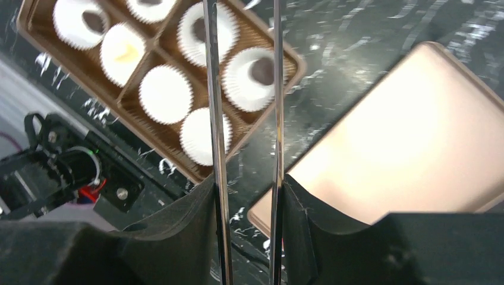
Side offset from my fingertips to the brown box at pixel 79,62, in cm? No need to be exact. Tell me briefly. Answer: Maybe 23 cm to the left.
Do you need to move left to be aligned with the chocolate at pixel 261,68? Answer: no
In the direction the gripper is pointing, how far off is the chocolate at pixel 261,68, in cm? No need to be exact. Tell me briefly. Answer: Still 19 cm.
How much more forward travel do the fingers need to be level with the brown box at pixel 79,62, in cm? No need to be exact. Tell me briefly. Answer: 23 cm in the pointing direction.
